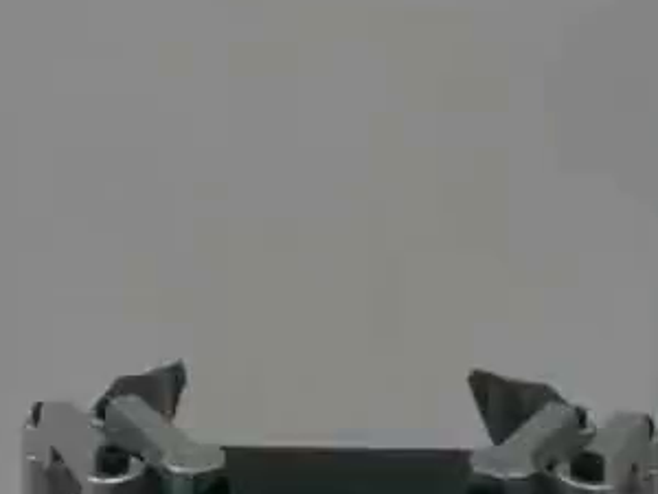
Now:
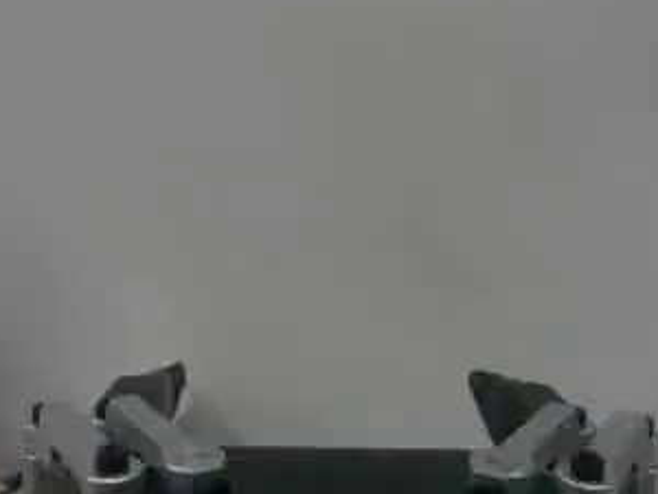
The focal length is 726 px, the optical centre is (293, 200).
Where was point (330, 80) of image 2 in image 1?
[291, 163]
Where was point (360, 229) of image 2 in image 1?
[317, 316]
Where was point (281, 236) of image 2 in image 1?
[235, 320]
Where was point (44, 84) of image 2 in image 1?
out of view
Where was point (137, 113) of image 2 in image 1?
[91, 187]
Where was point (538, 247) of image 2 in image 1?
[497, 341]
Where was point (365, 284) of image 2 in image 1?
[320, 373]
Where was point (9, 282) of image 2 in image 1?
out of view
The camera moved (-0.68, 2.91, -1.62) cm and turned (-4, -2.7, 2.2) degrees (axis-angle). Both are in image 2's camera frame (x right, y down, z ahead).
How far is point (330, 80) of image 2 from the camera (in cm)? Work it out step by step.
Same point in image 1: (291, 163)
Lens distortion: small
With the camera's turn undone = (291, 163) rotated by (4, 2.7, -2.2) degrees = (323, 111)
Parallax in y = 111 - 80 = 31 px
Pixels from centre = 111 - 200 = -89 px
Depth = (focal length * move down - pixels from centre * move ahead) / parallax = (726 * 2.91 - (-89) * (-1.62)) / 31 = (2112.66 - 144.18) / 31 = 1968.48 / 31 = 63.5 cm
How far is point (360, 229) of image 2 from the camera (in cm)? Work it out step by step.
Same point in image 1: (317, 316)
Lens distortion: small
With the camera's turn undone = (317, 316) rotated by (4, 2.7, -2.2) degrees = (354, 263)
Parallax in y = 263 - 229 = 34 px
Pixels from centre = 263 - 200 = 63 px
Depth = (focal length * move down - pixels from centre * move ahead) / parallax = (726 * 2.91 - 63 * (-1.62)) / 34 = (2112.66 - (-102.06)) / 34 = 2214.72 / 34 = 65.1 cm
